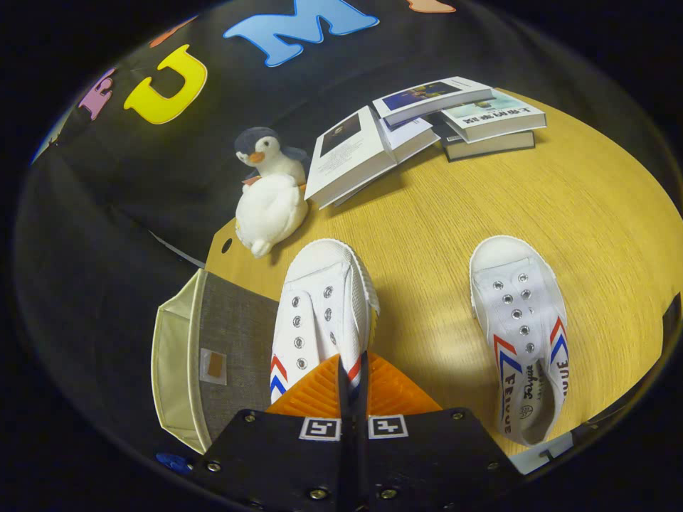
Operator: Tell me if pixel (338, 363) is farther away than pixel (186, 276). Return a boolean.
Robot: False
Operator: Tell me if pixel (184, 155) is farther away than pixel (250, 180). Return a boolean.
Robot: True
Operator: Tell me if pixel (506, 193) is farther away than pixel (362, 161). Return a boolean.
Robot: False
